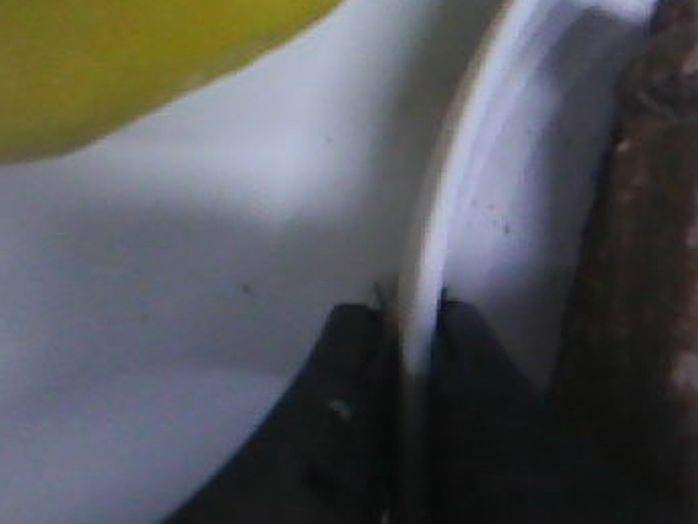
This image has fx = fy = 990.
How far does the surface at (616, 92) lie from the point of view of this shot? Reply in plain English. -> Somewhere near 0.161 m.
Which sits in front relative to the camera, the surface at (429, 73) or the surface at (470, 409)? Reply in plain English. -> Looks like the surface at (470, 409).
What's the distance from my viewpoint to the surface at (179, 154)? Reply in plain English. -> I'd say 0.129 m.
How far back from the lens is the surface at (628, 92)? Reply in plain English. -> Its depth is about 0.142 m.
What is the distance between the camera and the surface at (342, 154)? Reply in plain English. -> Estimated at 0.143 m.
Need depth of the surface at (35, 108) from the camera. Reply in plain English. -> It's about 0.084 m away.
